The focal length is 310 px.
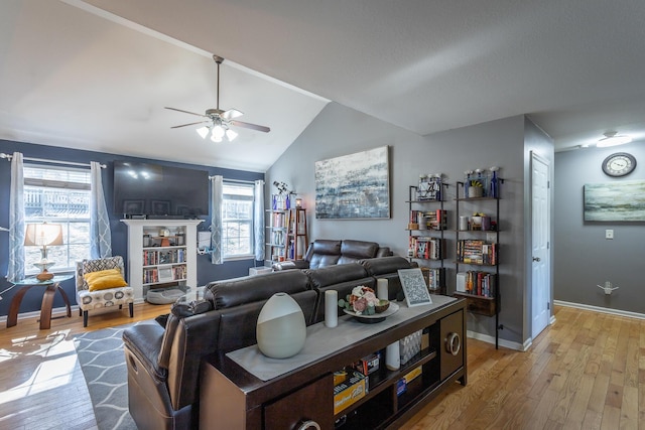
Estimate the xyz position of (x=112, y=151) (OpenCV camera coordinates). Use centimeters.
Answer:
(-341, -103, 504)

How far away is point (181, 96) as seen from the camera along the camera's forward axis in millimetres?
4359

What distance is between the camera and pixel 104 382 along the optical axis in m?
2.61

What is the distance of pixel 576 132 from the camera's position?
384cm

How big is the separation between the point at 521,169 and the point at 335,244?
2764 mm

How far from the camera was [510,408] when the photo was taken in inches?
88.0

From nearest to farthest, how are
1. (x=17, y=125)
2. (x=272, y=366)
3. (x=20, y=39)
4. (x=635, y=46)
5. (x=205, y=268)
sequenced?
(x=272, y=366) → (x=635, y=46) → (x=20, y=39) → (x=17, y=125) → (x=205, y=268)

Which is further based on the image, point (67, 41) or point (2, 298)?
point (2, 298)

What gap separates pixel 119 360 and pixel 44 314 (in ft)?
5.67

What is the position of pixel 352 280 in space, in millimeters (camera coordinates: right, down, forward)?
(217, 479, 2270)

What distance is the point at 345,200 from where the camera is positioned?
5.18 meters

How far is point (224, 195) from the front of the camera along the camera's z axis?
6398 millimetres

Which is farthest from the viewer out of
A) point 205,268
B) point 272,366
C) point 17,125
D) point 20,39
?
point 205,268

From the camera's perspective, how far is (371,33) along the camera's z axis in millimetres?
1883

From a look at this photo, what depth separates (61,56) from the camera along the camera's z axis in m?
3.42

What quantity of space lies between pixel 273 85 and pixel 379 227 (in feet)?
8.93

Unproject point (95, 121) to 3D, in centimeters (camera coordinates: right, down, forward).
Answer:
(-324, -134, 443)

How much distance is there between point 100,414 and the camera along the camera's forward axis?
219 cm

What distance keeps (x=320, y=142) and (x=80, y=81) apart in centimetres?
350

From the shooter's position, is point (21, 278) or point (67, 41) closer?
point (67, 41)

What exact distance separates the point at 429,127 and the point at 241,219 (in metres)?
4.38

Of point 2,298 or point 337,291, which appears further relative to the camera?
point 2,298

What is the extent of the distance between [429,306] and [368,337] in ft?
2.60
